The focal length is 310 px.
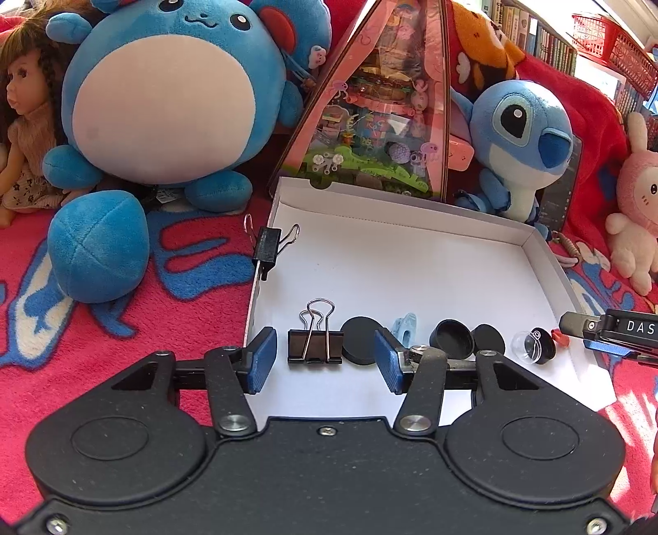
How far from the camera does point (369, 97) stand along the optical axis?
24.4cm

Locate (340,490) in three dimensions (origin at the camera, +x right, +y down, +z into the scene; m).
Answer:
(0.002, 0.040, 0.042)

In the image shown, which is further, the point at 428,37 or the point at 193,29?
the point at 428,37

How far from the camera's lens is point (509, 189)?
0.972ft

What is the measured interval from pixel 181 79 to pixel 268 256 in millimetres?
139

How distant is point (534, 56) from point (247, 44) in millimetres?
433

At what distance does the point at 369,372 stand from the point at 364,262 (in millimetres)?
97

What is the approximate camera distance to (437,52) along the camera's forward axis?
19.1 centimetres

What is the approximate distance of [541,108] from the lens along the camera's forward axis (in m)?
0.224

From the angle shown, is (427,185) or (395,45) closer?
(395,45)

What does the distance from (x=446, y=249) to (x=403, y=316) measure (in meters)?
0.103

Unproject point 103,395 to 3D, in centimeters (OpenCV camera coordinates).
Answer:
(-5.8, 3.5, 5.8)

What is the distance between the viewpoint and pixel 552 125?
22.6 centimetres

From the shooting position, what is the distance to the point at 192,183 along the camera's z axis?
0.250 m

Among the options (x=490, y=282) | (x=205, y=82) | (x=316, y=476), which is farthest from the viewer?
(x=490, y=282)

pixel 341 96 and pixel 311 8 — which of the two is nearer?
pixel 311 8

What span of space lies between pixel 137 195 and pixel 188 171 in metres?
0.060

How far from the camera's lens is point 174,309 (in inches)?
7.35

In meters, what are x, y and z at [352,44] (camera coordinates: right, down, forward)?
(0.020, -0.164, 0.193)

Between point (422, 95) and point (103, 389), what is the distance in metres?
0.285

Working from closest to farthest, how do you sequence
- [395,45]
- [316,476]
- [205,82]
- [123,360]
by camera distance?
1. [316,476]
2. [123,360]
3. [205,82]
4. [395,45]

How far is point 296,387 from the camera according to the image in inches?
6.68

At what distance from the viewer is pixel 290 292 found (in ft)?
0.710
